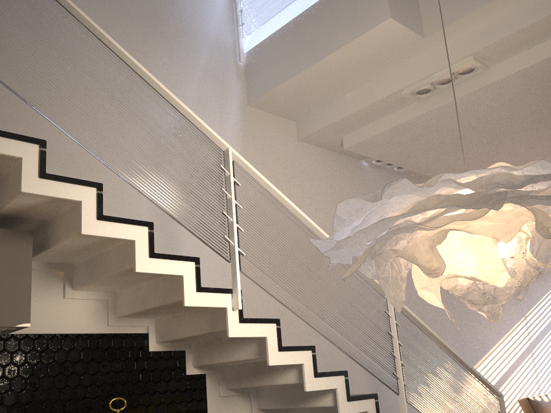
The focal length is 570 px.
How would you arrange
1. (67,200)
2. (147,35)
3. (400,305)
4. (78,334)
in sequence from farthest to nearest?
(147,35) > (78,334) > (67,200) > (400,305)

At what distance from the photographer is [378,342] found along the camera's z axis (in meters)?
4.06

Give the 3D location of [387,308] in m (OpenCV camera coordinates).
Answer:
(0.83, 0.76, 4.24)

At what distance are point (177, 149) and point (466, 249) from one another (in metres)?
1.91

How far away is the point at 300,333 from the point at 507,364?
12.1ft

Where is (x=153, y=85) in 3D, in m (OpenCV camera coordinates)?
(-0.71, -0.70, 3.33)

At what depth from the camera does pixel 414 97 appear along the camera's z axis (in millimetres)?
4817

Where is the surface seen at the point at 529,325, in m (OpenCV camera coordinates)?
(3.52, 1.65, 7.91)

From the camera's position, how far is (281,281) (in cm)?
357

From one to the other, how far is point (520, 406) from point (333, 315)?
4.64 m

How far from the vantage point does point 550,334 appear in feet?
27.3

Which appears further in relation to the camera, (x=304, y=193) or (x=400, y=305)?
(x=304, y=193)

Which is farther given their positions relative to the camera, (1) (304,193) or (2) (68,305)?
(1) (304,193)

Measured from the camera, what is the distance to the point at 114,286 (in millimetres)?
3571

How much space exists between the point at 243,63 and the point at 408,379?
310 centimetres

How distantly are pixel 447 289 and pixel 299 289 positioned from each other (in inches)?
65.6

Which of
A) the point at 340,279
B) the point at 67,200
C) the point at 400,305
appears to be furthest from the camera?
the point at 340,279

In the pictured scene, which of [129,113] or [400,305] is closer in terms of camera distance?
[400,305]

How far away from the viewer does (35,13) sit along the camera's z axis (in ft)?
9.55

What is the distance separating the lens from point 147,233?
306 cm

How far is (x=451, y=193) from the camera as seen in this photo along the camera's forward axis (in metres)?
1.93

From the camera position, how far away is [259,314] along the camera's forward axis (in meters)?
4.62

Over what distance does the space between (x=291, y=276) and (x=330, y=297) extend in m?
0.38
